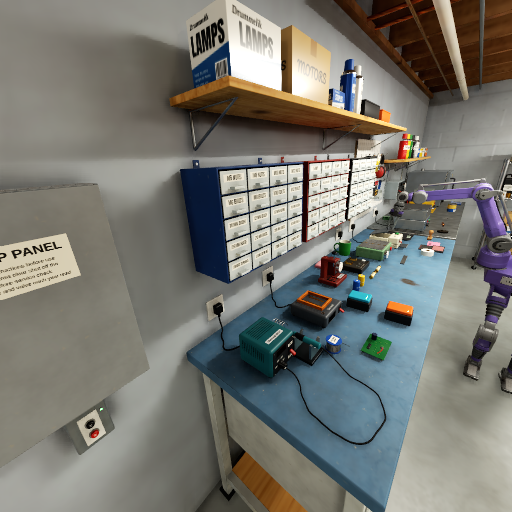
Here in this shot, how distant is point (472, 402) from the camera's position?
61.74 inches

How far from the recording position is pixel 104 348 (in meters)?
0.56

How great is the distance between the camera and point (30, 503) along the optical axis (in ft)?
1.98

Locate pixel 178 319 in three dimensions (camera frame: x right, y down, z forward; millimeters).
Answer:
(-272, 223, 837)

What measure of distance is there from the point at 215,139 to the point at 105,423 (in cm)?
91.1

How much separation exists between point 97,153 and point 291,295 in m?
0.97

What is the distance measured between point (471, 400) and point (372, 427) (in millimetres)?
1584

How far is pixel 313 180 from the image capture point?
39.71 inches

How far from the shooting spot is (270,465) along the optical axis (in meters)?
0.90

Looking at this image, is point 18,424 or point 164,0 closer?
point 18,424

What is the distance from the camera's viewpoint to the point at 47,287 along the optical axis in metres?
0.46

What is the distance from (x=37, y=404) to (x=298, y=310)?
2.714 feet

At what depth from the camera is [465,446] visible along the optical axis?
133.7cm

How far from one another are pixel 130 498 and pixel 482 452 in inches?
69.43

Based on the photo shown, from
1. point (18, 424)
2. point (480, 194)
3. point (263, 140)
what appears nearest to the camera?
point (18, 424)

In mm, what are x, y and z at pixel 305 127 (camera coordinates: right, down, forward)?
(247, -641, 1187)

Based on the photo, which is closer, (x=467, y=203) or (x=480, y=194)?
(x=480, y=194)

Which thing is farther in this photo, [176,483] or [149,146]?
[176,483]

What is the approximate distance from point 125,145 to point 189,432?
1.10m

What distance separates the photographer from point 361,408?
2.147ft

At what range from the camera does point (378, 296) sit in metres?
1.17

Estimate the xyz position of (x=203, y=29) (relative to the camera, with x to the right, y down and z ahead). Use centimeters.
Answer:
(-12.1, -52.3, 54.9)

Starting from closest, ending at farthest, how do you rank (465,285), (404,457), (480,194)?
1. (404,457)
2. (480,194)
3. (465,285)
